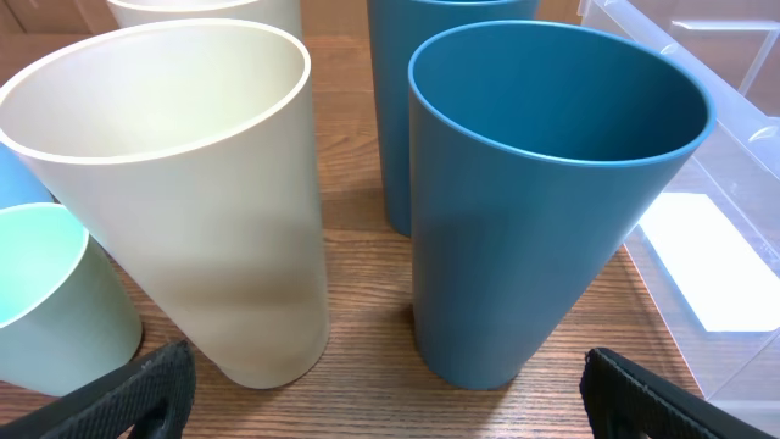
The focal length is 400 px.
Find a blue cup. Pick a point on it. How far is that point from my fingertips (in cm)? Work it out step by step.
Where the fingertips would meet: at (388, 361), depth ≈ 9.5 cm
Blue cup: at (562, 120), depth ≈ 16.8 cm
Ahead = object depth - fingertip depth = 16.8 - 9.5 = 7.3 cm
Right of the fingertips ≈ 7.3 cm
Down from the fingertips ≈ -7.7 cm
Distance = sqrt(ahead^2 + right^2 + down^2) = sqrt(7.3^2 + 7.3^2 + (-7.7)^2) = 12.9 cm
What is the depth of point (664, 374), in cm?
22.3
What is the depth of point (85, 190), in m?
0.100
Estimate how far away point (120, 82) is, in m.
0.146
